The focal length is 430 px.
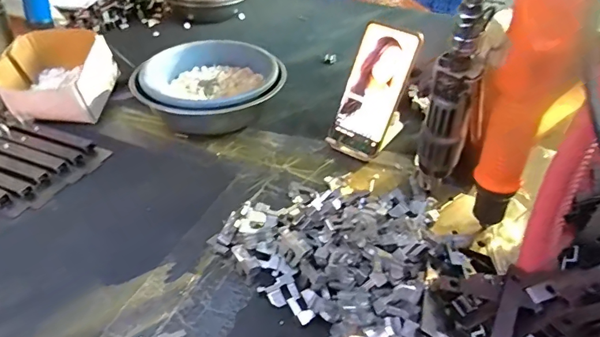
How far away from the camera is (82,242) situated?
461 millimetres

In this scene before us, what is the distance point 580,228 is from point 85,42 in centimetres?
73.4

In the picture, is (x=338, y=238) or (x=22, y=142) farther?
(x=22, y=142)

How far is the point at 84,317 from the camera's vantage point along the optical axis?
39.4 cm

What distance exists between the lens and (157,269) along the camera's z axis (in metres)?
0.442

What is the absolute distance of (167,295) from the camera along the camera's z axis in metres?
0.418

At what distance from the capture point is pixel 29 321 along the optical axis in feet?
1.279

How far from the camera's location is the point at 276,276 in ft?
1.395

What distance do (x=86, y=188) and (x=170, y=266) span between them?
0.579 ft

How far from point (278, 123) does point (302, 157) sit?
0.100m

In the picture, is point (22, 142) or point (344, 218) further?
point (22, 142)

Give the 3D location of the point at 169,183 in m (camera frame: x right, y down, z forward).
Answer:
(-0.166, 0.020, 0.551)

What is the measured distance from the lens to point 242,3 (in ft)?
3.258

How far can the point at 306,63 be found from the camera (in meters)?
0.820

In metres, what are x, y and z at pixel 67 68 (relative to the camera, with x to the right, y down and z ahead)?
(-0.389, -0.167, 0.720)

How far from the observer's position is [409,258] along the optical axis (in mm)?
406

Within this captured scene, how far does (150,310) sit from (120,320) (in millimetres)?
26

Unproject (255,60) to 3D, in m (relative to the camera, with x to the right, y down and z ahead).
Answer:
(-0.075, -0.183, 0.729)

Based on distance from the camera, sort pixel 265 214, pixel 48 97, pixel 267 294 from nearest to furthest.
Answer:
pixel 267 294 < pixel 265 214 < pixel 48 97

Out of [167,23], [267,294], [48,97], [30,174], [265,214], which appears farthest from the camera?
[167,23]

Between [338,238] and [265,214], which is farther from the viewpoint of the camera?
[265,214]

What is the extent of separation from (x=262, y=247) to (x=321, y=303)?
0.295 ft

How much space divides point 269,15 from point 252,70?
0.343 meters
